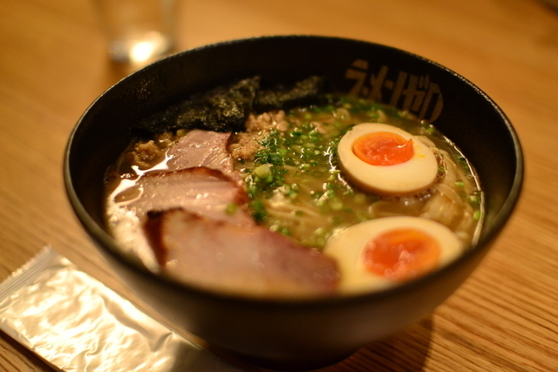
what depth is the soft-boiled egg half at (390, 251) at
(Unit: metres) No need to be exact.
The depth is 0.28 metres.

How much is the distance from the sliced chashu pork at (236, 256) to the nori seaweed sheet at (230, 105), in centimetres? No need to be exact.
Roughly 12 centimetres in a straight line.

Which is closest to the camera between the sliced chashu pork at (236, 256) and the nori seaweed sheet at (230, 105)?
Should be the sliced chashu pork.

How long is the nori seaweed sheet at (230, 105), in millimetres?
I'd put the nori seaweed sheet at (230, 105) at 112 millimetres.

